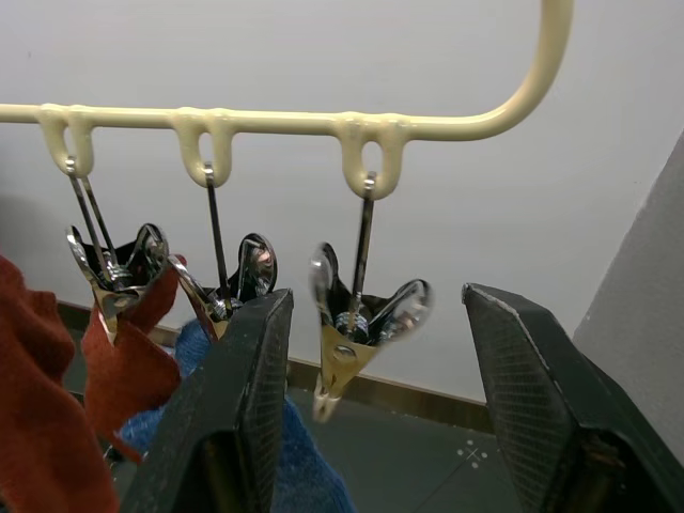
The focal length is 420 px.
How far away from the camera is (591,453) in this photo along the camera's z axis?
6.0 cm

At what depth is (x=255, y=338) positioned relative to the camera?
0.076 meters

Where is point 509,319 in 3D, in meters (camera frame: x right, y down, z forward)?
(0.032, 0.013, 0.081)

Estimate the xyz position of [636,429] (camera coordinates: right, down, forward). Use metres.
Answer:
(0.044, 0.026, 0.061)

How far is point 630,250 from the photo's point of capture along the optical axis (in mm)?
746

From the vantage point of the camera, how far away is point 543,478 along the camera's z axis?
0.220 ft

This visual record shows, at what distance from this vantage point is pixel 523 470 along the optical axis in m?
0.073

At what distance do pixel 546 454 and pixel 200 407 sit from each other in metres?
0.055

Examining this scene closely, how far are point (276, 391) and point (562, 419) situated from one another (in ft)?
0.162

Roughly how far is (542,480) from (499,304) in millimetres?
33

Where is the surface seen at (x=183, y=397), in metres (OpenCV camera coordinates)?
(-0.026, 0.023, 0.066)

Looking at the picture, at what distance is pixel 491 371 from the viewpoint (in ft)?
0.295

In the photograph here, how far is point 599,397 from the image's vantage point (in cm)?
6.4

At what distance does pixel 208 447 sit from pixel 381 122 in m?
0.107

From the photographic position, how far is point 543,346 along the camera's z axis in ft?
0.234

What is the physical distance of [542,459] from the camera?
6.7 centimetres

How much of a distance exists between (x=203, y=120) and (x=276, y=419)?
11.5cm
